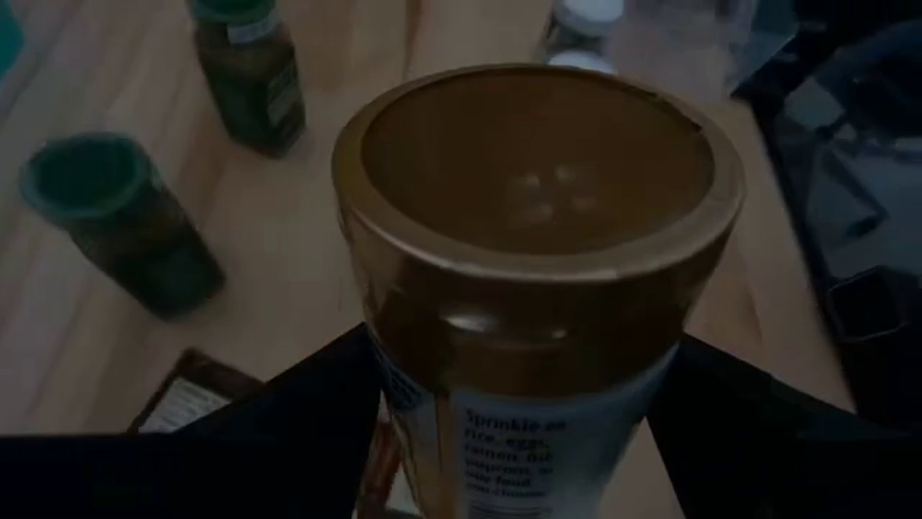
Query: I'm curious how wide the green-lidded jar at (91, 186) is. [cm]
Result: approximately 4.5 centimetres
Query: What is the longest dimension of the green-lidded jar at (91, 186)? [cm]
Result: approximately 10.8 centimetres
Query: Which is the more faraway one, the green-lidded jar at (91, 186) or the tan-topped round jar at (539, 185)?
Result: the green-lidded jar
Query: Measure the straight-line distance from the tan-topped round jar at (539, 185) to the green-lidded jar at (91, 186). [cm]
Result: approximately 19.2 centimetres
